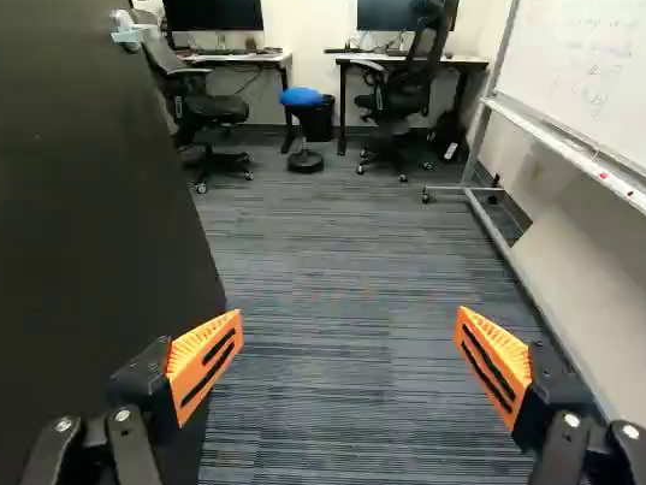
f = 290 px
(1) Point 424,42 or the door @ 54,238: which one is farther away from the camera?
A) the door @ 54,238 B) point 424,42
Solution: B)
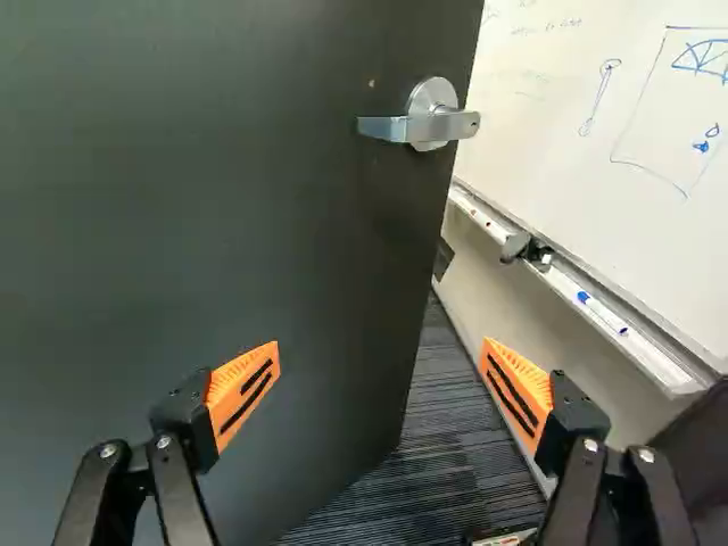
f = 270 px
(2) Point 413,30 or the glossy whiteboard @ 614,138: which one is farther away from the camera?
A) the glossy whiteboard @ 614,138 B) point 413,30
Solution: A)
